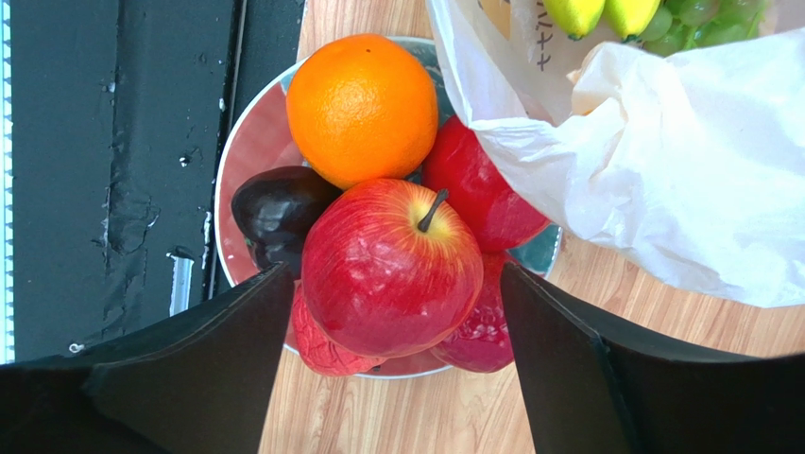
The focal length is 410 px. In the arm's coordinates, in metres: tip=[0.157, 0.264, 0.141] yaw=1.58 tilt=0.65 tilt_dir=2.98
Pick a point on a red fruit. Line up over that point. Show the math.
Red fruit: pixel (331, 361)
Where the gripper would land: (395, 272)
Error right in the image ≈ -0.029 m
Error up in the image ≈ -0.071 m
Image right, in the arm's axes = (cos(yaw), sin(yaw)) = (cos(1.58), sin(1.58)) = (-0.009, 1.000)
Image up, in the arm's axes = (-sin(yaw), cos(yaw)) = (-1.000, -0.009)
Move = error right × image right + error up × image up = -0.029 × (-0.009, 1.000) + (-0.071) × (-1.000, -0.009) = (0.071, -0.028) m
Target = tip + move = (0.157, 0.264) + (0.071, -0.028) = (0.228, 0.236) m
Length of the move = √(0.071² + (-0.028)²) = 0.076 m
Lined up before the move (within 0.02 m)? 0.076 ≥ 0.02, so no
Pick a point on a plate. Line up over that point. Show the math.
Plate: pixel (261, 148)
Where the gripper would land: (395, 272)
Error right in the image ≈ -0.066 m
Error up in the image ≈ 0.039 m
Image right, in the arm's axes = (cos(yaw), sin(yaw)) = (cos(1.58), sin(1.58)) = (-0.009, 1.000)
Image up, in the arm's axes = (-sin(yaw), cos(yaw)) = (-1.000, -0.009)
Move = error right × image right + error up × image up = -0.066 × (-0.009, 1.000) + 0.039 × (-1.000, -0.009) = (-0.038, -0.066) m
Target = tip + move = (0.157, 0.264) + (-0.038, -0.066) = (0.119, 0.198) m
Length of the move = √((-0.038)² + (-0.066)²) = 0.076 m
Lined up before the move (within 0.02 m)? 0.076 ≥ 0.02, so no
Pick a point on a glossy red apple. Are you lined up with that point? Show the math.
Glossy red apple: pixel (476, 347)
Where the gripper would land: (395, 272)
Error right in the image ≈ 0.050 m
Error up in the image ≈ -0.066 m
Image right, in the arm's axes = (cos(yaw), sin(yaw)) = (cos(1.58), sin(1.58)) = (-0.009, 1.000)
Image up, in the arm's axes = (-sin(yaw), cos(yaw)) = (-1.000, -0.009)
Move = error right × image right + error up × image up = 0.050 × (-0.009, 1.000) + (-0.066) × (-1.000, -0.009) = (0.066, 0.051) m
Target = tip + move = (0.157, 0.264) + (0.066, 0.051) = (0.223, 0.315) m
Length of the move = √(0.066² + 0.051²) = 0.083 m
Lined up (within 0.02 m)? 0.083 ≥ 0.02, so no
